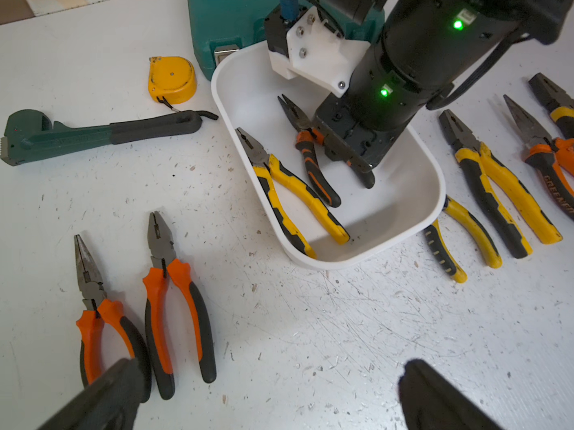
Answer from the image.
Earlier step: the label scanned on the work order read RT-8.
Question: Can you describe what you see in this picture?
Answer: A pale tabletop holds a white bin with pliers in it, more orange and yellow pliers around it, a yellow tape measure, a dark green tool and part of a black robot arm with green lights.

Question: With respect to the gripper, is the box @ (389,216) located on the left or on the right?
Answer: Right.

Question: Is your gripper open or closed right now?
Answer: It looks open.

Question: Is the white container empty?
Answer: No, it isn't.

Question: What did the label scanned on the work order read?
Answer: The label on the work order read RT-8.

